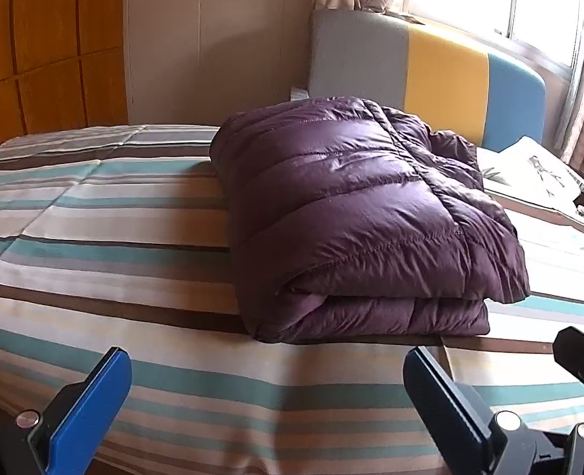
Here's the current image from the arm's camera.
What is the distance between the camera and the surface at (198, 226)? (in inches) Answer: 12.9 in from the camera.
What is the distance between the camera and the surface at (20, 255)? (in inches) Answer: 10.2 in from the camera.
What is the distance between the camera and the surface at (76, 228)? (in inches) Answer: 12.1 in from the camera.
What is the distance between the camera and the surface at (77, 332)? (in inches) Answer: 7.9 in from the camera.
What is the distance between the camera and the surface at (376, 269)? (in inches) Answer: 7.4 in from the camera.
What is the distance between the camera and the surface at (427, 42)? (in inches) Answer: 40.8 in from the camera.
